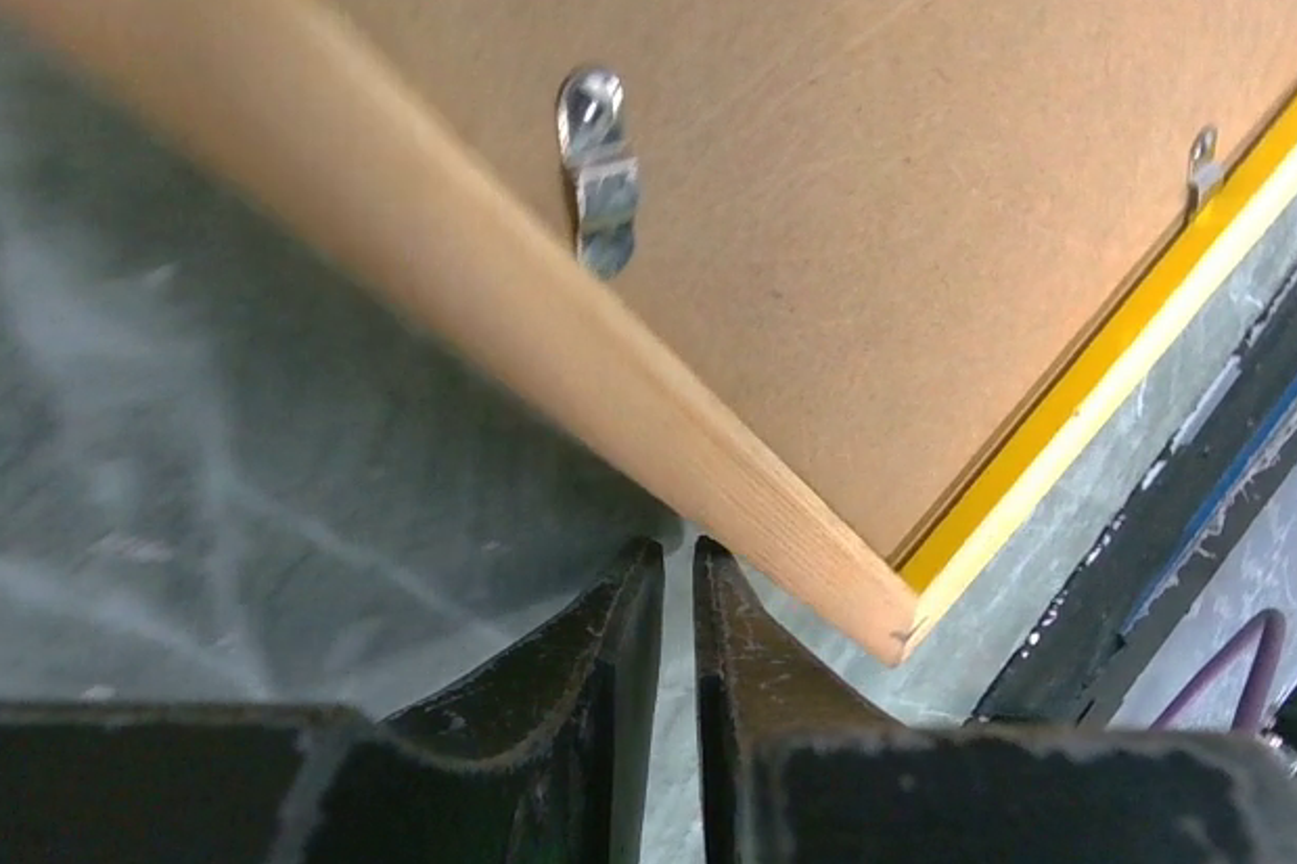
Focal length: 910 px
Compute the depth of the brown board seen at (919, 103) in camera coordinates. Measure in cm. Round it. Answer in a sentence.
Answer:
In this image, the depth of the brown board seen at (919, 103) is roughly 13 centimeters.
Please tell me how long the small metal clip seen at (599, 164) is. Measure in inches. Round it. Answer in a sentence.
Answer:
The span of the small metal clip seen at (599, 164) along its longest direction is 1 inch.
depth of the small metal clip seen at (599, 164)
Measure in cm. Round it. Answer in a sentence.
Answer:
In camera coordinates, the small metal clip seen at (599, 164) has a depth of 11 centimeters.
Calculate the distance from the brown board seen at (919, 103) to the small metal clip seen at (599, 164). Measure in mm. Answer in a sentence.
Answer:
The segment joining the brown board seen at (919, 103) and the small metal clip seen at (599, 164) has a length of 53 millimeters.
